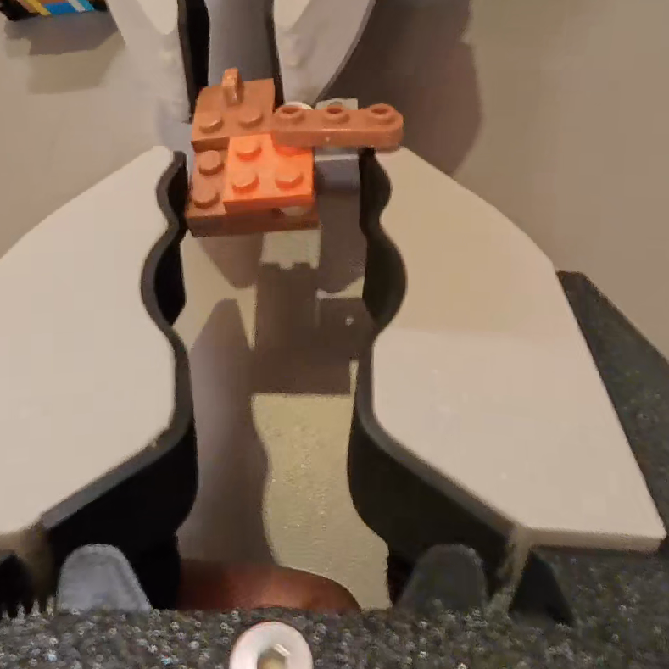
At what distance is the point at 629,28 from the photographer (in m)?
0.206

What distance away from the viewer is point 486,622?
0.059m

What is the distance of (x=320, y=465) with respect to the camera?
0.546ft

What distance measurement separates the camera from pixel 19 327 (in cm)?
8.3

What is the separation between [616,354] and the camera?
3.39 inches
